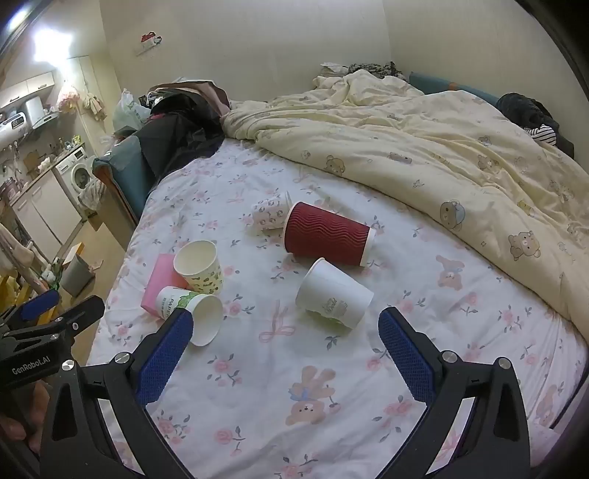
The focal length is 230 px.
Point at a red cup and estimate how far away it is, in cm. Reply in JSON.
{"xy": [313, 233], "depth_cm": 32.4}
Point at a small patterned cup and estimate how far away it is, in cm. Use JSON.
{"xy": [268, 213], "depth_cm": 40.1}
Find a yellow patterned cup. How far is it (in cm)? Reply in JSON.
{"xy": [197, 265], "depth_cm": 30.6}
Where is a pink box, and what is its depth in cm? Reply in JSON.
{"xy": [162, 276], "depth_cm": 31.3}
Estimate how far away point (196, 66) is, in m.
1.111
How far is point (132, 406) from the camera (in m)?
0.044
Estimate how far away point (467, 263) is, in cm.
27.6
